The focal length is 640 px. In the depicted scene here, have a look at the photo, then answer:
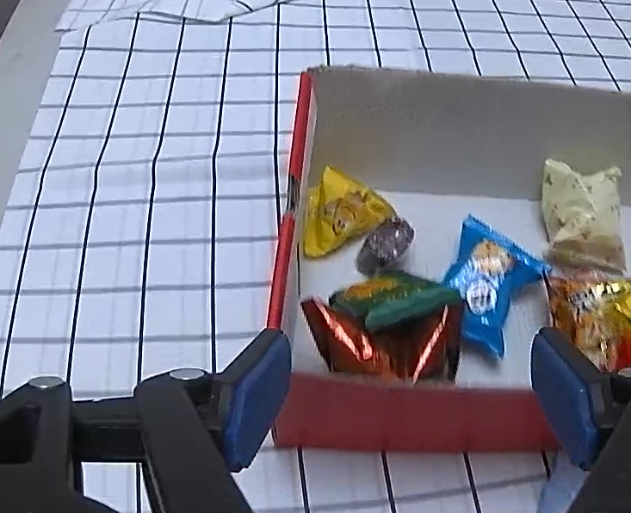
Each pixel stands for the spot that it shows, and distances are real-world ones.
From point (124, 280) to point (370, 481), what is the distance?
0.692 feet

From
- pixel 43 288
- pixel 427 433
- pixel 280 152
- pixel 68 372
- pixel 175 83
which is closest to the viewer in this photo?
pixel 427 433

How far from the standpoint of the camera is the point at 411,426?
318mm

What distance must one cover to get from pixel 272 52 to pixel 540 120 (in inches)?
10.94

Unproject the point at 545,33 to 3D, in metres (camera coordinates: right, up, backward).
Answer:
(0.241, 0.236, -0.624)

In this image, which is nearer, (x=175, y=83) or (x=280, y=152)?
(x=280, y=152)

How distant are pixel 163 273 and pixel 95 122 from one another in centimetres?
17.5

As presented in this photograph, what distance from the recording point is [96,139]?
0.514 meters

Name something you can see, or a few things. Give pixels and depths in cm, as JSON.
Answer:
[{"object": "desk", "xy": [143, 200], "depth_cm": 47.5}, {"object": "snacks", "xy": [488, 277], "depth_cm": 39.5}, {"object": "box", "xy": [409, 424], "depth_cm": 31.8}]

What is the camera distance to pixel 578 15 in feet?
2.135

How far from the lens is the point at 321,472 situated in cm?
35.8

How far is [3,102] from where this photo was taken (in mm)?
541

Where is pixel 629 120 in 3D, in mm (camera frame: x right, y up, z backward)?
(220, 94, -408)

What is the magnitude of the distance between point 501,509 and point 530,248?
19.6 cm

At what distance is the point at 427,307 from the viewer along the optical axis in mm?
345

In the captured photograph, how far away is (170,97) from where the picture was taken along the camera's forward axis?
547mm

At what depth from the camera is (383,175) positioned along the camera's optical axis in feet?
1.540

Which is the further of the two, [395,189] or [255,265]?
[395,189]
